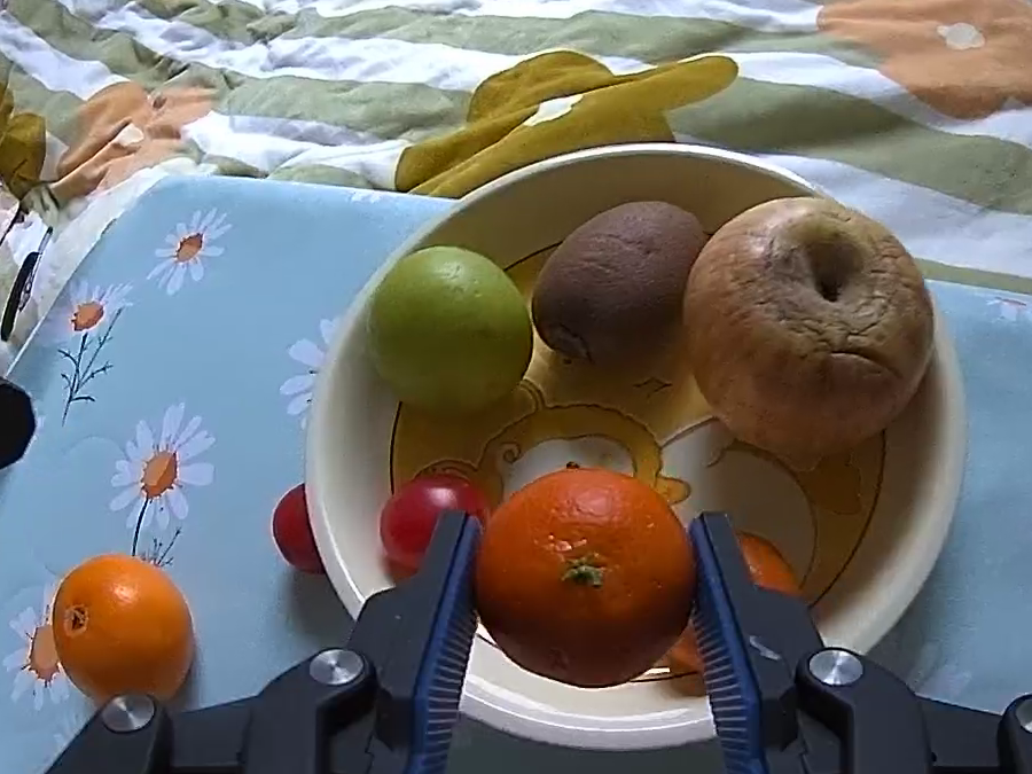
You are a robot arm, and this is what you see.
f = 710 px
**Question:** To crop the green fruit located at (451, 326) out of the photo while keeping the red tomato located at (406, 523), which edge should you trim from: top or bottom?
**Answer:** top

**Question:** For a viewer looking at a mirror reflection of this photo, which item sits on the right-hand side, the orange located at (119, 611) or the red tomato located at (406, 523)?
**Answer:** the orange

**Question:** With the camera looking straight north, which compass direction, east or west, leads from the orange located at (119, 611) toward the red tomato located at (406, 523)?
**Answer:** east

